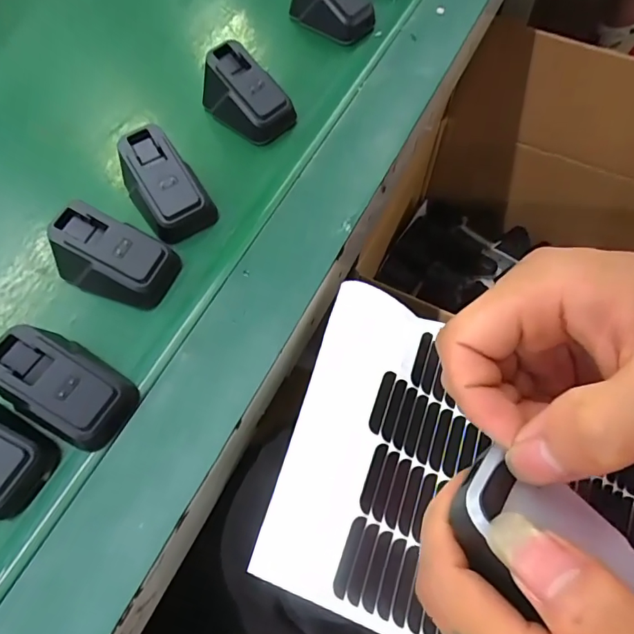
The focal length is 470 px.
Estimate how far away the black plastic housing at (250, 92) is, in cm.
33.9
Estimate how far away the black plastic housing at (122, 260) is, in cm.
28.1
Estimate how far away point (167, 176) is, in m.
0.28
